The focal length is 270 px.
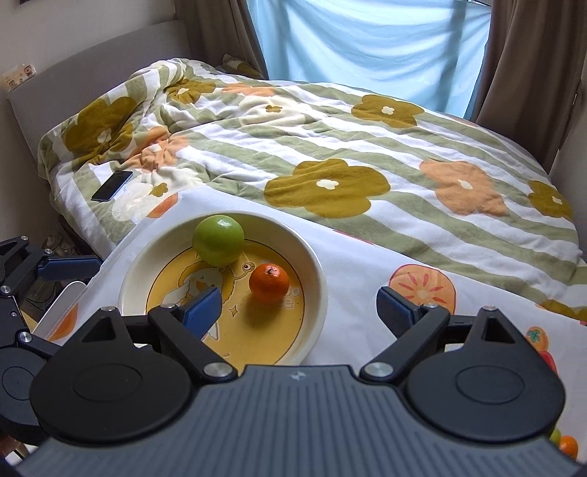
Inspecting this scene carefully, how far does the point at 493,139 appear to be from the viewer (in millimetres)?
834

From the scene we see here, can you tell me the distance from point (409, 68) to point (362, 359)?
1.403 metres

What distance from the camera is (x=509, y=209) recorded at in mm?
611

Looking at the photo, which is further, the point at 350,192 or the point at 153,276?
the point at 350,192

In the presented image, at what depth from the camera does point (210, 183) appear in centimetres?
68.9

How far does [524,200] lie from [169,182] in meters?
1.067

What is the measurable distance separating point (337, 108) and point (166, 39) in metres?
1.029

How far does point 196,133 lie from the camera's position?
876 millimetres

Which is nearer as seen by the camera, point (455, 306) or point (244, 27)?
point (455, 306)

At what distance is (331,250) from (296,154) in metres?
0.529

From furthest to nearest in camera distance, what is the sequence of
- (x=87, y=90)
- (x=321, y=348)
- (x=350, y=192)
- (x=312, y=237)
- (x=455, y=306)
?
(x=87, y=90)
(x=350, y=192)
(x=312, y=237)
(x=455, y=306)
(x=321, y=348)

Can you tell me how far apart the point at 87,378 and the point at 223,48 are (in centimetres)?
177.9

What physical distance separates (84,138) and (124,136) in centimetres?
14.9

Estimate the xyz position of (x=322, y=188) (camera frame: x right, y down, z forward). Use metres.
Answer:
(0.060, -0.092, 0.643)

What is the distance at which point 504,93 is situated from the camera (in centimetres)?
86.1

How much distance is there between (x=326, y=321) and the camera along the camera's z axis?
0.243 metres

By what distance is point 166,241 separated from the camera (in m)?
0.273

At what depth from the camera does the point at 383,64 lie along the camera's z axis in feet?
3.869

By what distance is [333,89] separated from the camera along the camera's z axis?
3.495 feet

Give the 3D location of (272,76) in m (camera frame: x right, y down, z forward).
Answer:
(-0.146, -0.900, 1.453)

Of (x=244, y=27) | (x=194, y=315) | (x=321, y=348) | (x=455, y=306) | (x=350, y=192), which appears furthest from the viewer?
(x=244, y=27)

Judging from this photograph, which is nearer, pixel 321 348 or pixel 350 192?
pixel 321 348

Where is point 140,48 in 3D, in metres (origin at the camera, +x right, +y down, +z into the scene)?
(-0.769, -0.879, 0.963)
